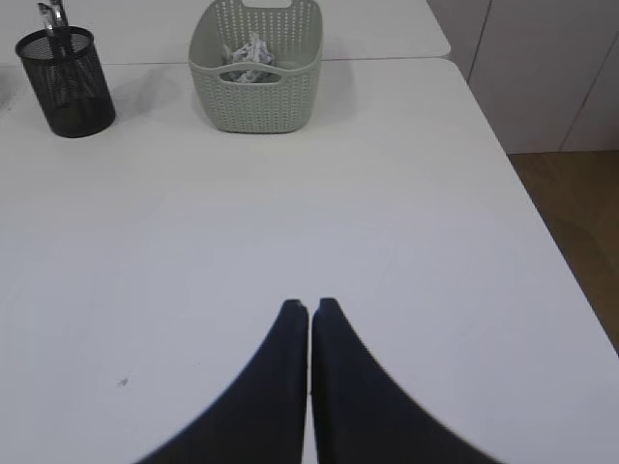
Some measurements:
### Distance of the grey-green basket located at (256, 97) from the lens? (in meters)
0.536 m

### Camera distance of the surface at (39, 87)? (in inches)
21.1 in

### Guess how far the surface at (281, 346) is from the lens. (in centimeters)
9.2 cm

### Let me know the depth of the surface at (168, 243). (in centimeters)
45.8 cm

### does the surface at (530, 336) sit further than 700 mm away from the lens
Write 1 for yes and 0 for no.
0

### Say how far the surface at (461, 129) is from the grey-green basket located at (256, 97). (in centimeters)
25.6 cm

